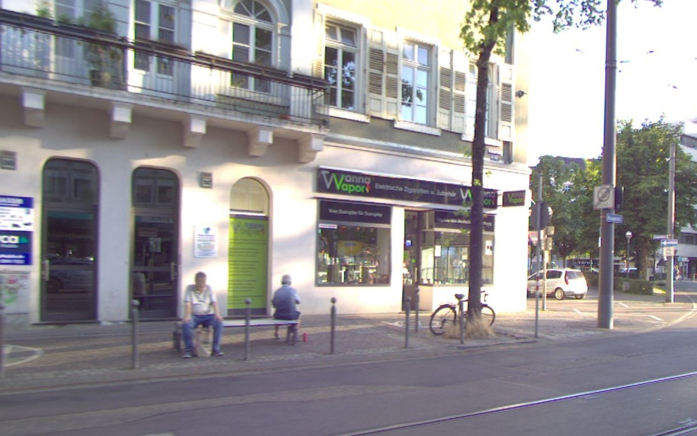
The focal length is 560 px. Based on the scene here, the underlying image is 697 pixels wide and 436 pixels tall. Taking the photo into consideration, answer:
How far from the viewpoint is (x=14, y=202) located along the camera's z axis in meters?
11.8

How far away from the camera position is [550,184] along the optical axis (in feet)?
102

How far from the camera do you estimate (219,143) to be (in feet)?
44.7

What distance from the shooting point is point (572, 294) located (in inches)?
1073

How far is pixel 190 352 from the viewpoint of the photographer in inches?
358

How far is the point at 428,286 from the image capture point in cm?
1612

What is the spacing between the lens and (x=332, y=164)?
1467cm

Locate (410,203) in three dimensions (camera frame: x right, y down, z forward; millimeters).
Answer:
(1775, -403, 15836)

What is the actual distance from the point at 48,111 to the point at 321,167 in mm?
5802

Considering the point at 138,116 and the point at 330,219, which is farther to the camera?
the point at 330,219

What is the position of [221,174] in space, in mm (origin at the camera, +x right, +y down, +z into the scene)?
(-2892, -956, 13614)

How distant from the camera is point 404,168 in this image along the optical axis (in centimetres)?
1580

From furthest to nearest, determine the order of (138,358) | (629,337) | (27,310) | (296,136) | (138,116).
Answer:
(296,136) → (138,116) → (27,310) → (629,337) → (138,358)

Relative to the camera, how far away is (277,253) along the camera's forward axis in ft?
46.3

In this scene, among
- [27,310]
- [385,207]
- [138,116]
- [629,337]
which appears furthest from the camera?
[385,207]

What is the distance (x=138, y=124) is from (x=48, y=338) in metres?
4.81

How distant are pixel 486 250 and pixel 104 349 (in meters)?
11.3

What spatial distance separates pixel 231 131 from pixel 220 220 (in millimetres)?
2020

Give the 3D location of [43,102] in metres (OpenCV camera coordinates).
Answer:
(-5.96, -2.16, 12.16)

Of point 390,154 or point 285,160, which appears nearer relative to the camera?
point 285,160

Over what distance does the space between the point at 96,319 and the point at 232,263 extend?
3092 mm

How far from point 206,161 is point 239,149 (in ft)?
2.66

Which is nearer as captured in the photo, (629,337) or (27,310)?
(629,337)
